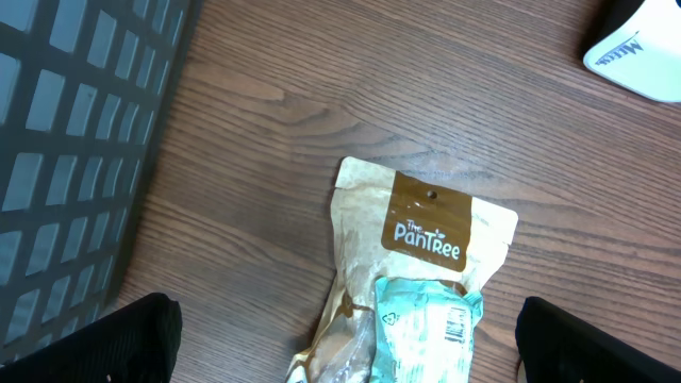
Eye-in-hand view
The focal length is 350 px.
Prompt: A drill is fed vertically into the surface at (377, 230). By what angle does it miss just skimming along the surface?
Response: 66°

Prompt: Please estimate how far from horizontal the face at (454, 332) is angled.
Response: 12°

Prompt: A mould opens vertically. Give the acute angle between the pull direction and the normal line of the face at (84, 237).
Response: 82°

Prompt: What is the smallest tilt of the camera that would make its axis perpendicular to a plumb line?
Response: 88°

